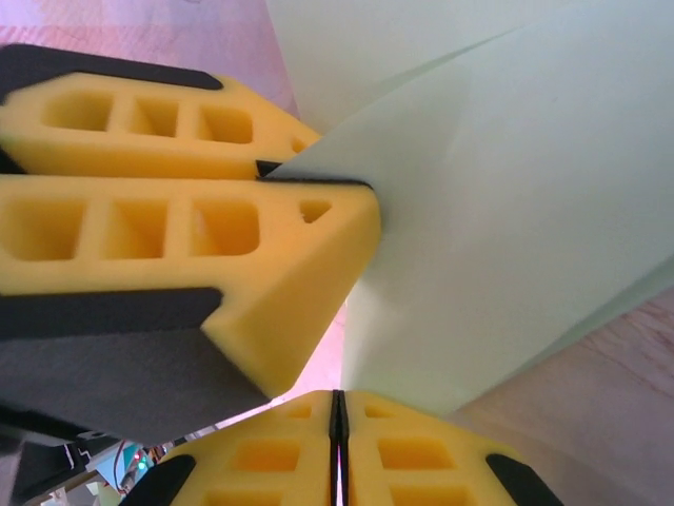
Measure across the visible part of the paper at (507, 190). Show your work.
Actual size ~ 4.3 cm
Edges: (436, 70), (584, 320)
Size in the image = sqrt((584 - 436)**2 + (320 - 70)**2) = 291 px
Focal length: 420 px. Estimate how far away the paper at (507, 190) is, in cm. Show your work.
Depth = focal length * actual size / size in the image = 420 * 4.3 / 291 = 6.2 cm
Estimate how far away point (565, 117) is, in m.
0.053
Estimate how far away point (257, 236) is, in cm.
6.8
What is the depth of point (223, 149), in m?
0.070
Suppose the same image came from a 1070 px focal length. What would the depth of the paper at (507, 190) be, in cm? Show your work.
Depth = focal length * actual size / size in the image = 1070 * 4.3 / 291 = 15.8 cm
